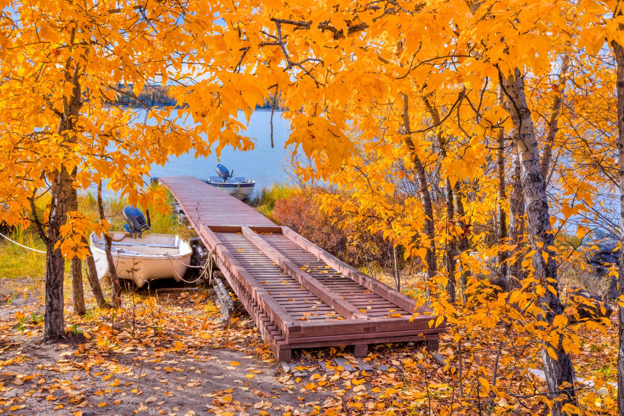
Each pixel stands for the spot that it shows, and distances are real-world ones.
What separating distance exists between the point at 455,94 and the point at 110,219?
1334cm

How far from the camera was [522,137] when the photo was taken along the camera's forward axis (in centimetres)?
287

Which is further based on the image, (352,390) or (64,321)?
(64,321)

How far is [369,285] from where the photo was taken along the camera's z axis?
6.94 meters

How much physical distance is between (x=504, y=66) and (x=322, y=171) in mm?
2013

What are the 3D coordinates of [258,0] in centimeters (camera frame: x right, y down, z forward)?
(-46, -180, 416)

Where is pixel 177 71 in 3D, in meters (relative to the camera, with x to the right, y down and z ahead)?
(-1.46, -1.49, 5.20)

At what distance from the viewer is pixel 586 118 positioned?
575 cm

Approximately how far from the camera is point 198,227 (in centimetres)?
1091

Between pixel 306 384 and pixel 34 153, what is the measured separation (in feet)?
11.3

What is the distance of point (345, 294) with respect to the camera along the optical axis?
263 inches

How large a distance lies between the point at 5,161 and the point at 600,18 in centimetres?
467

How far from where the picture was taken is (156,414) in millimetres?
3861

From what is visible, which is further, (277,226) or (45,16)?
(277,226)

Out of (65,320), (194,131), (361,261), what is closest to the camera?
(194,131)

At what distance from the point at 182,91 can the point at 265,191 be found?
59.7 ft

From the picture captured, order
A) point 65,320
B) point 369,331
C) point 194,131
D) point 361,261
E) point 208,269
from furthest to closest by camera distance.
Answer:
point 361,261 → point 208,269 → point 65,320 → point 369,331 → point 194,131

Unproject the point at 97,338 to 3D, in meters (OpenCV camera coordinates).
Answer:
(-2.60, 1.58, 5.72)

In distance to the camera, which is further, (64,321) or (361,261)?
(361,261)

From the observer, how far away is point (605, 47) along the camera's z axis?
5952mm

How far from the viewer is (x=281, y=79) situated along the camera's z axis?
235 centimetres

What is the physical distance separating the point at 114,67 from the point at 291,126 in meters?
2.87

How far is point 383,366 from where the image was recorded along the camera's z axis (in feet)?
16.3
